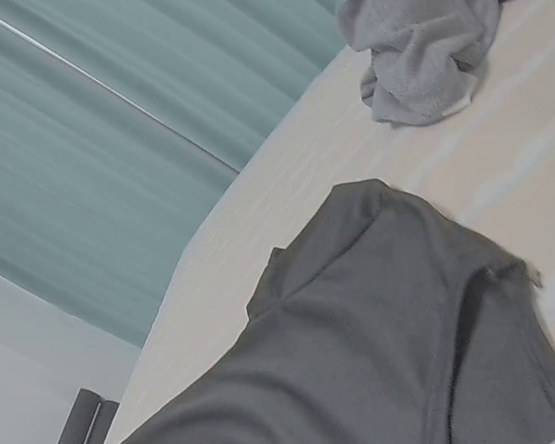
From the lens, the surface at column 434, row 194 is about 22.7cm away.
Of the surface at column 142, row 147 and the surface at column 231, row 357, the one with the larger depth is the surface at column 142, row 147.
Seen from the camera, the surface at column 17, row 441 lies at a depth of 172.7cm.
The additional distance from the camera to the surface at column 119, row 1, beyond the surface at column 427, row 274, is 117.5cm.
